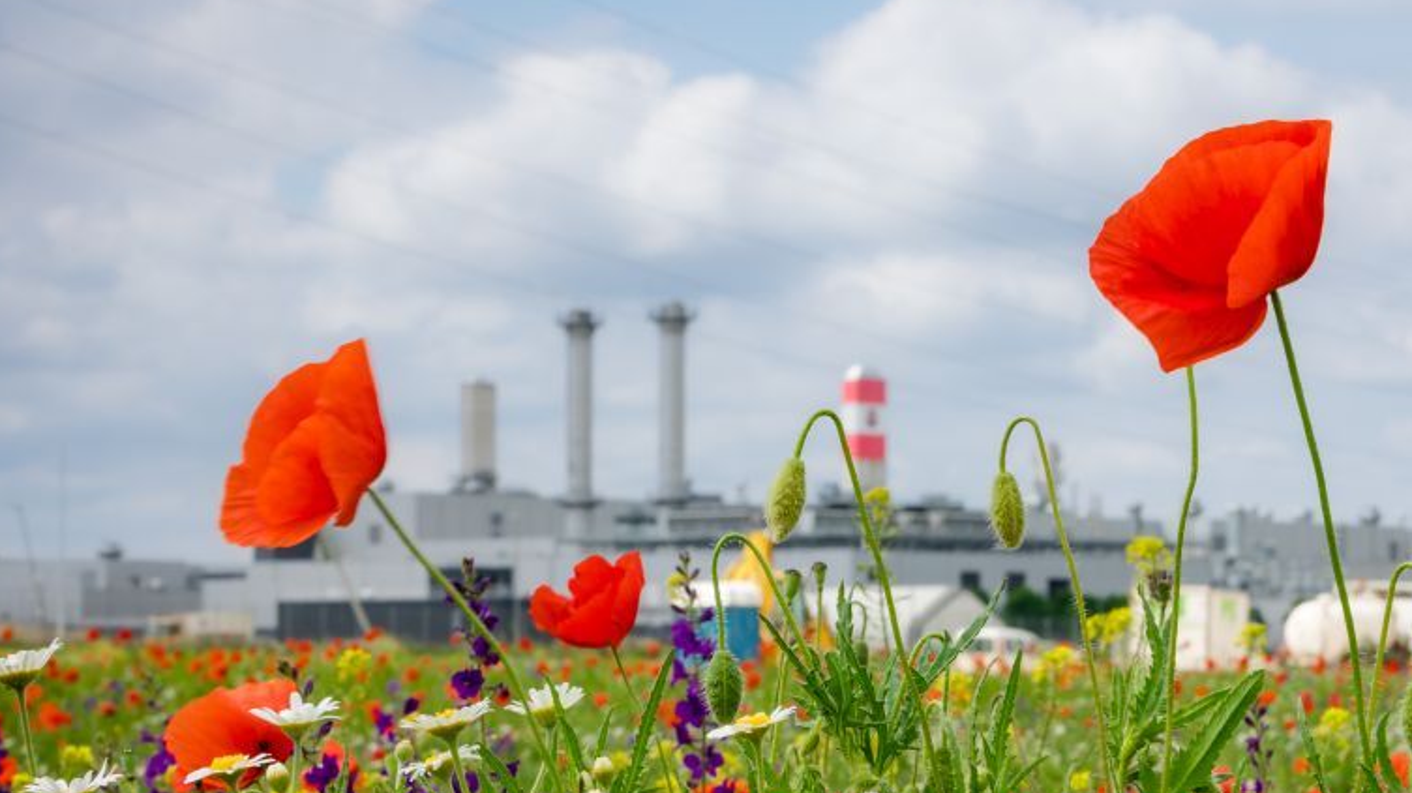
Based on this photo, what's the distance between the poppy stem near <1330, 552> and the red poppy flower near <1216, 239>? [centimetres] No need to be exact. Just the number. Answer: 10
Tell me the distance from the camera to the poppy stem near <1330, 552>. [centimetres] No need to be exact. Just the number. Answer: 60
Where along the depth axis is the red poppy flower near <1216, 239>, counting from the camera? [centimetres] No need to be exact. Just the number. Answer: 65
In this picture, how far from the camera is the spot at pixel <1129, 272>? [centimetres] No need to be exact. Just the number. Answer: 67
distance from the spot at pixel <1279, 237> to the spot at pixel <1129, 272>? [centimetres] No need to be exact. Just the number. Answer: 5
